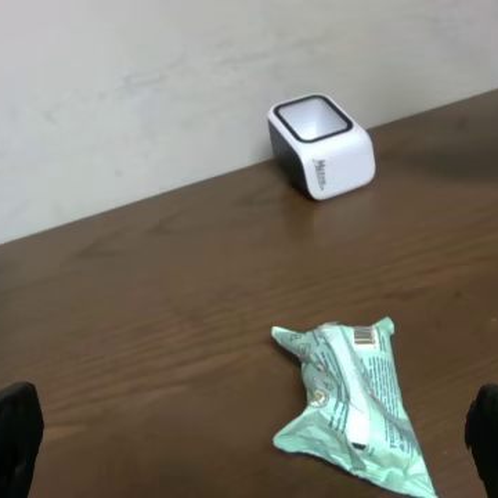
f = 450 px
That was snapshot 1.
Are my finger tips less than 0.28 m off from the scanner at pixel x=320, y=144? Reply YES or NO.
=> NO
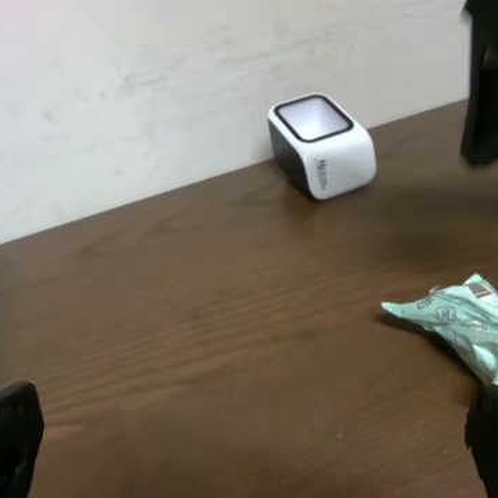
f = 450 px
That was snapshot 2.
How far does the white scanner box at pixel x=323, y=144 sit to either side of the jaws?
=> right 0.077 m
